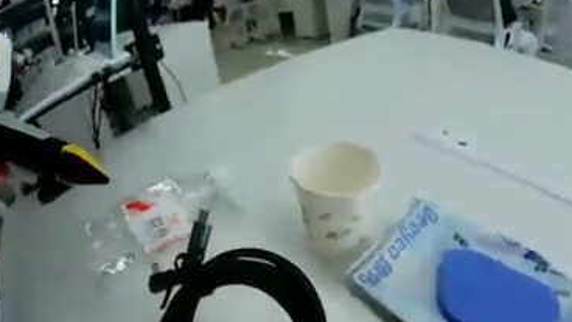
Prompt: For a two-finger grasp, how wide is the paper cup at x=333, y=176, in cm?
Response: 5.7 cm.

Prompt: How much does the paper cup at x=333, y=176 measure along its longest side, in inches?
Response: 3.4 in.

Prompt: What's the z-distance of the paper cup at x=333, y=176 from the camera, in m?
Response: 0.270 m.

